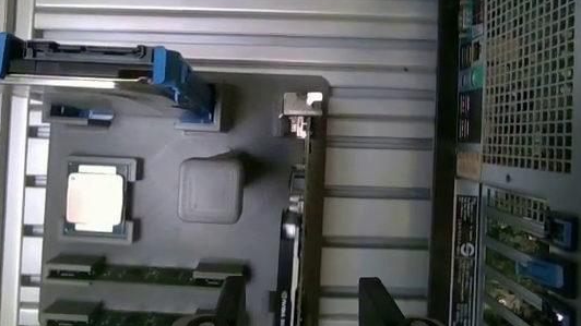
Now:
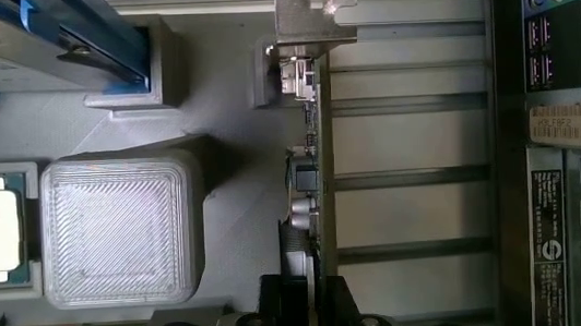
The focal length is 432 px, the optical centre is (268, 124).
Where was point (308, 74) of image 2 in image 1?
[304, 124]
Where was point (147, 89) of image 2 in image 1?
[210, 121]
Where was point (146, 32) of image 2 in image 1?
[213, 87]
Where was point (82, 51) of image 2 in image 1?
[184, 103]
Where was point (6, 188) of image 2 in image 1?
[116, 173]
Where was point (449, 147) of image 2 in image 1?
[405, 174]
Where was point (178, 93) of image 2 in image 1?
[227, 123]
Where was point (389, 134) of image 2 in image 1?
[365, 161]
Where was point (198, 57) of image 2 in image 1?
[241, 100]
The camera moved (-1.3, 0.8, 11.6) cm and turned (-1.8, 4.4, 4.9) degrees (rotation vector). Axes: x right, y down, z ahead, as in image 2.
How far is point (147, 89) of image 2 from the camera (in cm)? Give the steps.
In image 1: (210, 121)
Lens distortion: small
Without the rotation = (210, 121) rotated by (1.8, -4.4, -4.9) degrees = (175, 114)
Shift in x = 175 - 147 = 28 px
Pixels from centre = 175 - 268 = -93 px
Depth = (focal length * move right - pixels from centre * move ahead) / shift = (432 * (-1.3) - (-93) * 11.6) / 28 = (-561.6 - (-1078.8)) / 28 = 517.2 / 28 = 18.5 cm
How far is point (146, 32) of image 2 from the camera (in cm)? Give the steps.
In image 1: (213, 87)
Lens distortion: small
Without the rotation = (213, 87) rotated by (1.8, -4.4, -4.9) degrees = (175, 79)
Shift in y = 79 - 32 = 47 px
Pixels from centre = 79 - 124 = -45 px
Depth = (focal length * move down - pixels from centre * move ahead) / shift = (432 * 0.8 - (-45) * 11.6) / 47 = (345.6 - (-522)) / 47 = 867.6 / 47 = 18.5 cm
